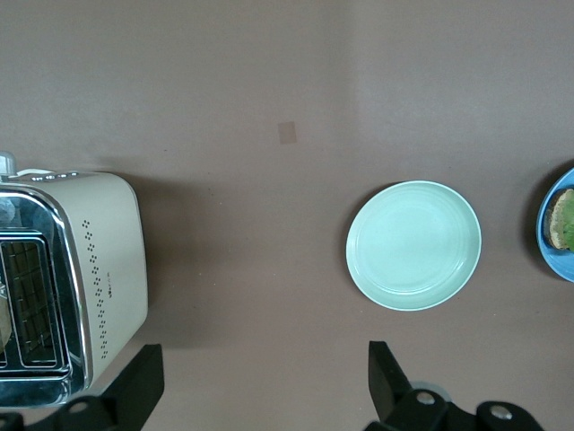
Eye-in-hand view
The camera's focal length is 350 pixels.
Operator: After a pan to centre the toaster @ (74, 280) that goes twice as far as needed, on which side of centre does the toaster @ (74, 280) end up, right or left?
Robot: right
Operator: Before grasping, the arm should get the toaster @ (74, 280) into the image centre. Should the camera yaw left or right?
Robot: left
